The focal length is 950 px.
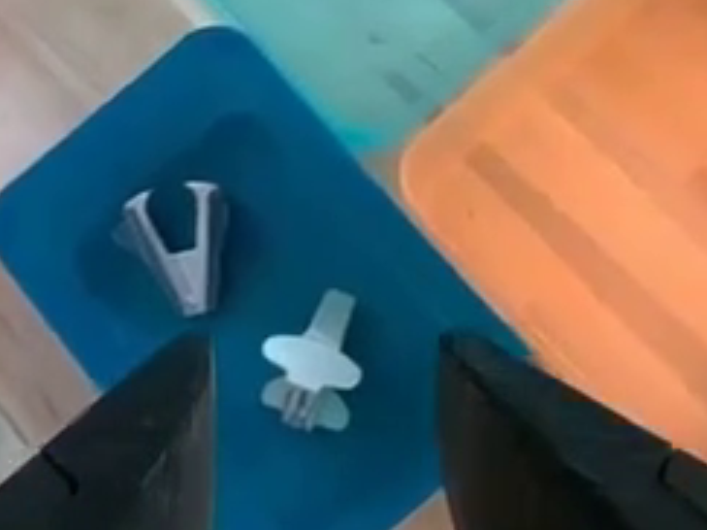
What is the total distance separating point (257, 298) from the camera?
40.4cm

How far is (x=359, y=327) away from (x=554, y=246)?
88mm

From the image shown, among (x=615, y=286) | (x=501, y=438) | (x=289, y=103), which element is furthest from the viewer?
(x=615, y=286)

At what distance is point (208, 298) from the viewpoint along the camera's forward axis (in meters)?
0.395

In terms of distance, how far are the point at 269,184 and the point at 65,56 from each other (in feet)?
0.385

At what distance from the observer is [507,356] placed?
100 mm

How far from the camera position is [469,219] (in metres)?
0.406

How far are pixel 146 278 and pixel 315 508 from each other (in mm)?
119

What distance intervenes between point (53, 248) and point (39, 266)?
16 mm

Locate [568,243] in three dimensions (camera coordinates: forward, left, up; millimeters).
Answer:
(403, -88, 10)

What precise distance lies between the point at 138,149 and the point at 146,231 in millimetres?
35

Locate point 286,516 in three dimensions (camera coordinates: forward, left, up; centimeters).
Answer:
(39.0, 2.8, -10.2)

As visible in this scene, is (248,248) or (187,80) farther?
(248,248)

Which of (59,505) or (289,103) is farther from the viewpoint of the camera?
(289,103)

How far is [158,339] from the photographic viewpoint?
1.315ft

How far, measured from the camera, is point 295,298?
1.322 ft

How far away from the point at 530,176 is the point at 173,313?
163 millimetres

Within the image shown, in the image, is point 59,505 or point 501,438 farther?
point 501,438

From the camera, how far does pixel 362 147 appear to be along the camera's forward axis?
41.3 centimetres

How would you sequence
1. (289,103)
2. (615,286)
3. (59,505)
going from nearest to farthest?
(59,505) → (289,103) → (615,286)

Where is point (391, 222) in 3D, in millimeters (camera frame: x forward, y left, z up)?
(357, -13, 16)

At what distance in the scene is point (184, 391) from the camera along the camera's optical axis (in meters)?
0.087

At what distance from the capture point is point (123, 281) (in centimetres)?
40.4
